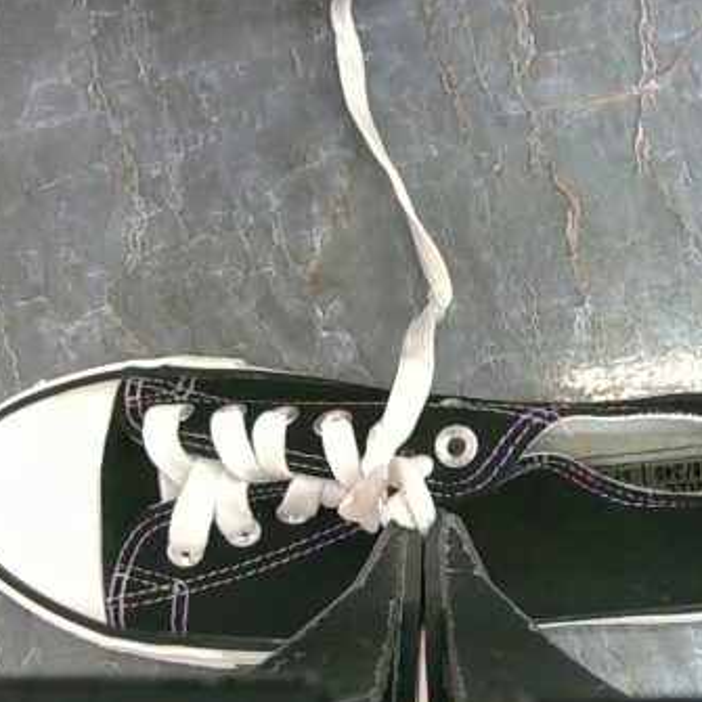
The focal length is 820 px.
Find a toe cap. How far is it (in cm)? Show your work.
Location: (30, 466)
Opposite edges: (26, 594), (36, 397)
Size in pixels = sqrt((36 - 26)**2 + (594 - 397)**2) = 197 px
Actual size ~ 5.7 cm
Depth = focal length * actual size / size in pixels = 820 * 5.7 / 197 = 23.7 cm
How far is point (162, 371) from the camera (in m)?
0.24
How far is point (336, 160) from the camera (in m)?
0.28
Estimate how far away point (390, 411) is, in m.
0.19
